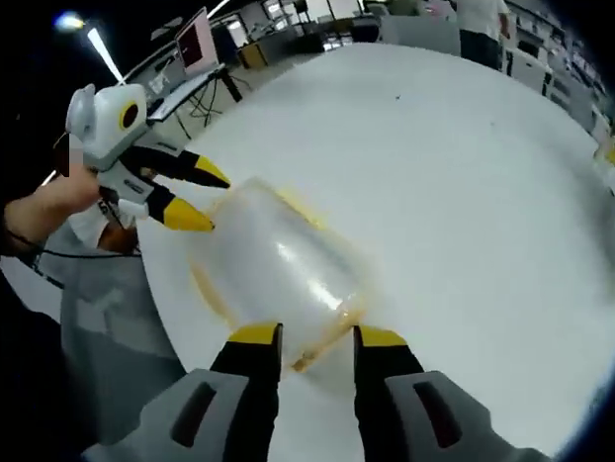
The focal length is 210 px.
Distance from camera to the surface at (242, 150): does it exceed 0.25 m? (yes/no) yes
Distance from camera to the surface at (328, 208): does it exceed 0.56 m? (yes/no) no
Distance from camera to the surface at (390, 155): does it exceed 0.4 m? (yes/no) no
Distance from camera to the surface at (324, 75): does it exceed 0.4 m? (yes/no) yes
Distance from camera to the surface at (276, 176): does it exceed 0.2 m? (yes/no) yes
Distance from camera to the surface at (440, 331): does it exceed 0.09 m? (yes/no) yes
